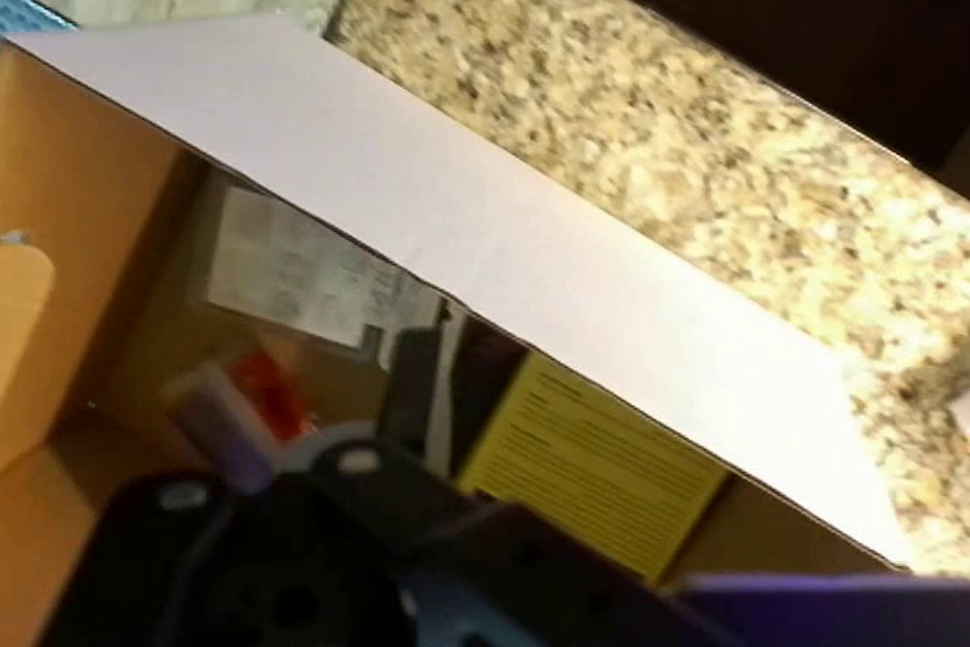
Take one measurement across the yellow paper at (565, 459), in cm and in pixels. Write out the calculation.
Physical span ~ 14.0 cm
Opposite edges: (492, 416), (689, 533)
Apparent span = sqrt((689 - 492)**2 + (533 - 416)**2) = 229 px
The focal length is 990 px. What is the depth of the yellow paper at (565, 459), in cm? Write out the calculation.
Depth = focal length * physical span / apparent span = 990 * 14.0 / 229 = 60.5 cm
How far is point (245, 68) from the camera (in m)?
0.461
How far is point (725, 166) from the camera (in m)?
0.584
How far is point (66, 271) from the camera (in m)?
0.510
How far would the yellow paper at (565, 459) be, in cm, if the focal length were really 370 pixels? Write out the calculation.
Depth = focal length * physical span / apparent span = 370 * 14.0 / 229 = 22.6 cm
